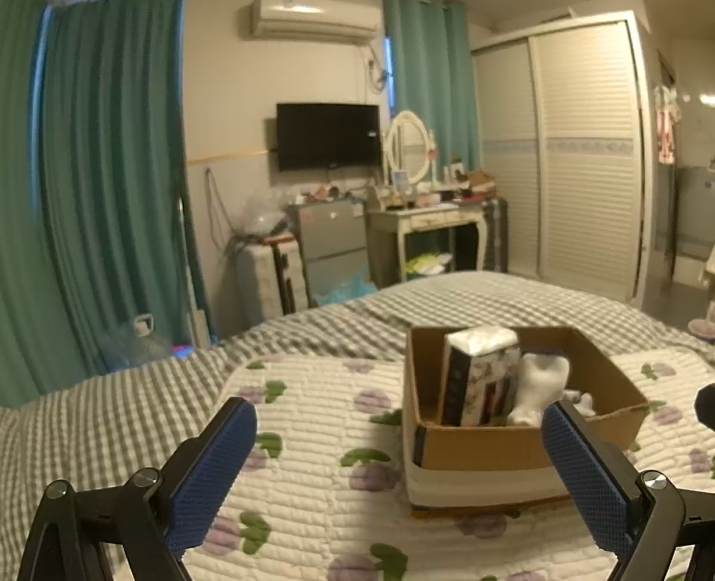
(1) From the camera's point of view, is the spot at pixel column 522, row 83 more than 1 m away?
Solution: yes
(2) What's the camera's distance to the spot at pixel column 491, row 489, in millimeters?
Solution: Roughly 247 mm.
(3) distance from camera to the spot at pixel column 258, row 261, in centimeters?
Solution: Somewhere near 175.0 cm.
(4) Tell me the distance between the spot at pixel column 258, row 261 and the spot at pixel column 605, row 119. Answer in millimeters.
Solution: approx 2274 mm
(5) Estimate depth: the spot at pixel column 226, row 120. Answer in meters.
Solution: Looks like 1.885 m.
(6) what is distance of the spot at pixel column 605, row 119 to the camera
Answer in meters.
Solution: Roughly 1.725 m.
